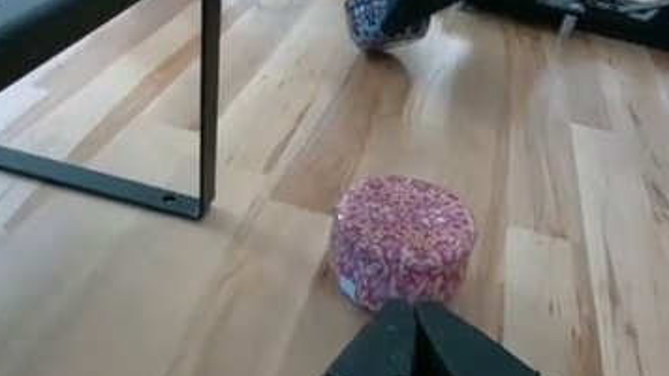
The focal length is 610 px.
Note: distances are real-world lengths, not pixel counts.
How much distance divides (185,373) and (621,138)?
35.4 cm

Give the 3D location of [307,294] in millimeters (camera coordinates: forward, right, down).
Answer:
(274, -12, 48)

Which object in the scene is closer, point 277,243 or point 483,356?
point 483,356

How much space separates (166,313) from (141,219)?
0.204 feet

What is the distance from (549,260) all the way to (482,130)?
0.419ft

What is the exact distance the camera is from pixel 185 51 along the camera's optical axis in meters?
0.447

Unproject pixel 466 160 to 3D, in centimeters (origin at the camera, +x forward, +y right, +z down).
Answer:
(38.5, 8.4, -1.7)

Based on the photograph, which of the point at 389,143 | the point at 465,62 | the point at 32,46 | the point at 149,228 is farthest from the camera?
the point at 465,62

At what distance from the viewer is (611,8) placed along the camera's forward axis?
23.71 inches

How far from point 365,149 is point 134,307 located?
17.7cm

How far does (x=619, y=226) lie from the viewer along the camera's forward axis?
35.0 centimetres

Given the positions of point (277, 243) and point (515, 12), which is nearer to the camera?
point (277, 243)

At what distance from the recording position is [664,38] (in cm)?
60.1

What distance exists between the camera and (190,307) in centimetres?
25.9

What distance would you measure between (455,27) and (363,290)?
1.238 ft

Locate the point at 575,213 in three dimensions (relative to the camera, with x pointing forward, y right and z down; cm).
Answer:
(35.5, 14.3, 1.5)

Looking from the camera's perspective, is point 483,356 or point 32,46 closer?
point 483,356

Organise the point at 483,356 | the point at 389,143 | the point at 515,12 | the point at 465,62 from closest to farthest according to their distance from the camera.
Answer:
the point at 483,356, the point at 389,143, the point at 465,62, the point at 515,12

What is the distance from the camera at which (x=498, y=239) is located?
1.068 ft

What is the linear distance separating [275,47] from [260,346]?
0.284 metres

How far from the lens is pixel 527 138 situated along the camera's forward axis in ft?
1.375

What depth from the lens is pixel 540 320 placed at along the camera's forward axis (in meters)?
0.281

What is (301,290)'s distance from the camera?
27.6 centimetres
